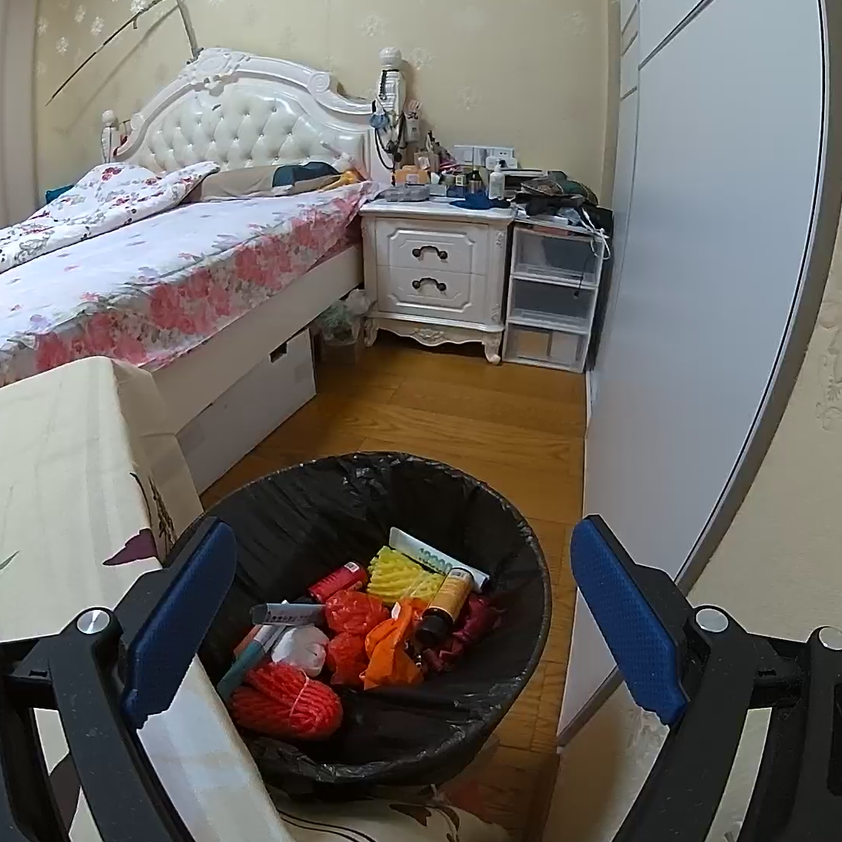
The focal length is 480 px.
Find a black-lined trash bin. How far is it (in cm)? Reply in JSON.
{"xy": [311, 517], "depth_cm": 37.7}
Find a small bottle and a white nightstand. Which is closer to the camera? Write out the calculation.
Small bottle: pixel (435, 625), depth ≈ 29.9 cm
White nightstand: pixel (435, 260), depth ≈ 159.5 cm
Compare the depths: 29.9 < 159.5
Answer: small bottle
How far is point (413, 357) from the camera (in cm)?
175.6
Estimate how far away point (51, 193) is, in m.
2.267
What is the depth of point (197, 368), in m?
0.969
